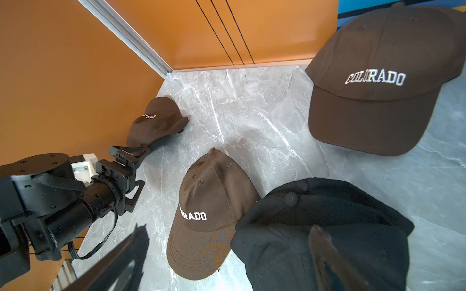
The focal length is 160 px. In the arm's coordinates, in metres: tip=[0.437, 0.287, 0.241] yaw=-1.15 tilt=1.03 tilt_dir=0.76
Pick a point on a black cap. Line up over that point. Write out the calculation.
Black cap: pixel (269, 243)
Where the gripper would land: (267, 234)
Gap right in the picture ≈ 0.000 m
Gap up in the picture ≈ -0.007 m
Picture right, in the arm's axes = (cos(yaw), sin(yaw)) = (cos(-1.15), sin(-1.15)) = (0.408, -0.913)
Picture up, in the arm's axes = (-sin(yaw), cos(yaw)) = (0.913, 0.408)
Move = gap right × picture right + gap up × picture up = 0.000 × (0.408, -0.913) + (-0.007) × (0.913, 0.408) = (-0.006, -0.003) m
New position = tip + move = (0.437, 0.287) + (-0.006, -0.003) = (0.431, 0.284) m
Length of the move = √((-0.006)² + (-0.003)²) = 0.007 m
Lined up to begin with (within 0.02 m)? 0.007 < 0.02, so yes
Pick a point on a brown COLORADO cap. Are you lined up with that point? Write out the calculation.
Brown COLORADO cap: pixel (162, 121)
Where the gripper would land: (267, 234)
Gap right in the picture ≈ -0.291 m
Gap up in the picture ≈ 0.254 m
Picture right, in the arm's axes = (cos(yaw), sin(yaw)) = (cos(-1.15), sin(-1.15)) = (0.408, -0.913)
Picture up, in the arm's axes = (-sin(yaw), cos(yaw)) = (0.913, 0.408)
Move = gap right × picture right + gap up × picture up = -0.291 × (0.408, -0.913) + 0.254 × (0.913, 0.408) = (0.113, 0.369) m
New position = tip + move = (0.437, 0.287) + (0.113, 0.369) = (0.550, 0.656) m
Length of the move = √(0.113² + 0.369²) = 0.386 m
Lined up (within 0.02 m)? 0.386 ≥ 0.02, so no
